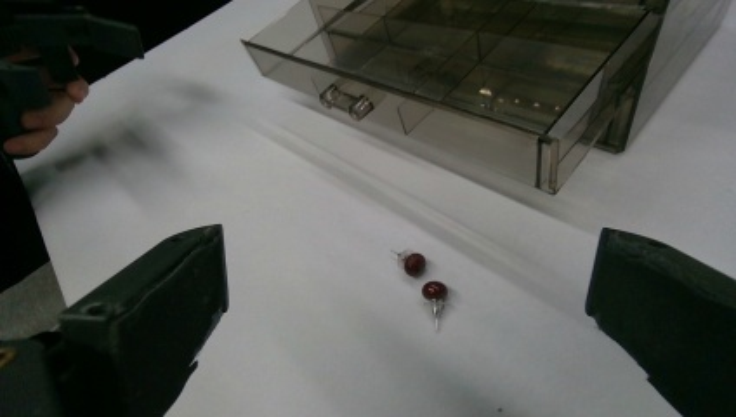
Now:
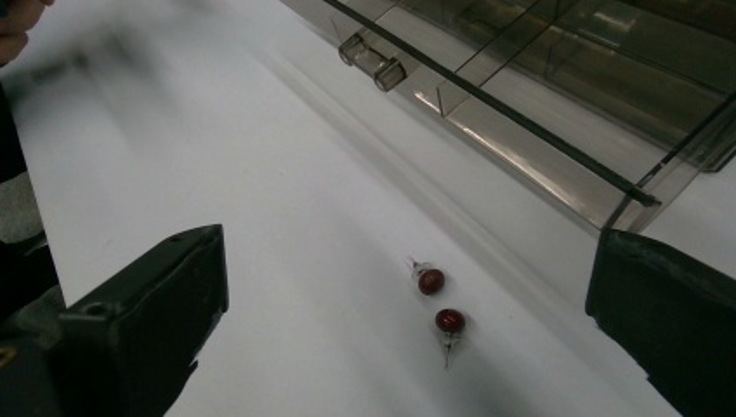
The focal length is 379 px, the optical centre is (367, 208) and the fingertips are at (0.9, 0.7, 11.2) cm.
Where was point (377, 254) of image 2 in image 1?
[366, 254]
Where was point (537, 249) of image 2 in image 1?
[500, 229]
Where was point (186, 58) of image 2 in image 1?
[191, 136]
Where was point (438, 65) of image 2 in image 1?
[398, 90]
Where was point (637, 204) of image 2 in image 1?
[545, 146]
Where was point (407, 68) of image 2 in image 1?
[373, 101]
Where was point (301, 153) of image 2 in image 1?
[293, 191]
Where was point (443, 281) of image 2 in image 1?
[425, 264]
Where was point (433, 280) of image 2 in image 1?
[415, 261]
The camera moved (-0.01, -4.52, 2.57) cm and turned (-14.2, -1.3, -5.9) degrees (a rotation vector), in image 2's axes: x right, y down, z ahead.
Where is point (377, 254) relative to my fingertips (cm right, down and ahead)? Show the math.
In image 1: (366, 254)
Lens distortion: small
Corrected for the turn = (366, 254) rotated by (14.2, 1.3, 5.9) degrees = (375, 160)
Parallax in y = 160 - 254 = -94 px
Pixels from centre = 160 - 208 = -48 px
Depth = (focal length · move down - pixels from centre · move ahead) / parallax = (379 · (-4.52) - (-48) · 2.57) / (-94) = (-1713.08 - (-123.36)) / (-94) = -1589.72 / (-94) = 16.9 cm
Right of the camera = (x - centre x) · depth / focal length = (377 - 367) · 16.9 / 379 = 0.4 cm
Down from the camera = (y - centre y) · depth / focal length = (254 - 208) · 16.9 / 379 = 2.1 cm
Offset = (right, down, depth) - fingertips = (0.4, 2.1, 16.9) - (0.9, 0.7, 11.2) = (-0.5, 1.4, 5.7) cm
Would the fingertips close on that exact spot? no
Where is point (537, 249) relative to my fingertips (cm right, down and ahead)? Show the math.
In image 1: (500, 229)
Lens distortion: small
Corrected for the turn = (500, 229) rotated by (14.2, 1.3, 5.9) degrees = (514, 149)
Parallax in y = 149 - 249 = -100 px
Pixels from centre = 149 - 208 = -59 px
Depth = (focal length · move down - pixels from centre · move ahead) / parallax = (379 · (-4.52) - (-59) · 2.57) / (-100) = (-1713.08 - (-151.63)) / (-100) = -1561.45 / (-100) = 15.6 cm
Right of the camera = (x - centre x) · depth / focal length = (537 - 367) · 15.6 / 379 = 7.0 cm
Down from the camera = (y - centre y) · depth / focal length = (249 - 208) · 15.6 / 379 = 1.7 cm
Offset = (right, down, depth) - fingertips = (7.0, 1.7, 15.6) - (0.9, 0.7, 11.2) = (6.1, 1.0, 4.4) cm
Would the fingertips close on that exact spot? no
